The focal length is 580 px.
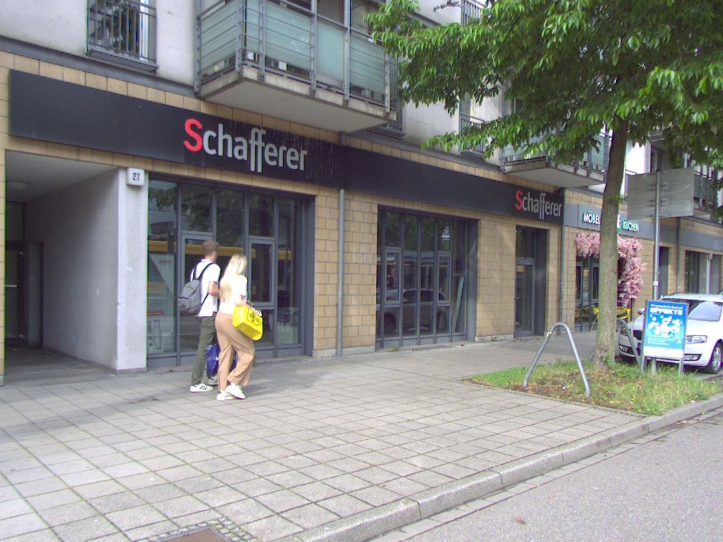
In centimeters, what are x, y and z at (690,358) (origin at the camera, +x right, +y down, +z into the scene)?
(621, 160, 1147)

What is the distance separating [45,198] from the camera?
11.0 metres

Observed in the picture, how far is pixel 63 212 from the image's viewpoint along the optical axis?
33.5 feet

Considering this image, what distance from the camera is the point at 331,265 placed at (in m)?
11.2

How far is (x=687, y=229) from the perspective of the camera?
24630 mm

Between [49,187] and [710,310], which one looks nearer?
[49,187]

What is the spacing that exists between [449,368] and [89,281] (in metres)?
6.14

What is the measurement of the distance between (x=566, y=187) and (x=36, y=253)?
46.1 feet

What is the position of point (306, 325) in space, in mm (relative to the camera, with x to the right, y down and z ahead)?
(-1070, 1004, 11167)

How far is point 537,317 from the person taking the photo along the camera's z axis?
56.7ft

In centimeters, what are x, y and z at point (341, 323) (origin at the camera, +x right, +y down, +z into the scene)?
(-39, 98, 1117)

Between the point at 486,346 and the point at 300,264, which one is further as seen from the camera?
the point at 486,346

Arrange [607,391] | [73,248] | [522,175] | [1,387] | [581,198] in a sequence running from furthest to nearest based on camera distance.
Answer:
[581,198], [522,175], [73,248], [607,391], [1,387]

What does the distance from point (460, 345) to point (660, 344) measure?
4.60 metres

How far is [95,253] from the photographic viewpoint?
29.6ft

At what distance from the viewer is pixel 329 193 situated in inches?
439

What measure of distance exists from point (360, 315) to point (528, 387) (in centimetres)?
402

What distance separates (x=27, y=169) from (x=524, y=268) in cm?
1415

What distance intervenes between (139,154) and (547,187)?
39.4 ft

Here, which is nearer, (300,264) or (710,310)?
(300,264)

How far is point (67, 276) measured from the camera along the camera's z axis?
32.7 ft

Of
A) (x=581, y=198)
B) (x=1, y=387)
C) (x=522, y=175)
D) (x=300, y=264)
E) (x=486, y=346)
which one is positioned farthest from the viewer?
(x=581, y=198)

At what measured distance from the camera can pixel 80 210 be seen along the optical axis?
31.4 feet
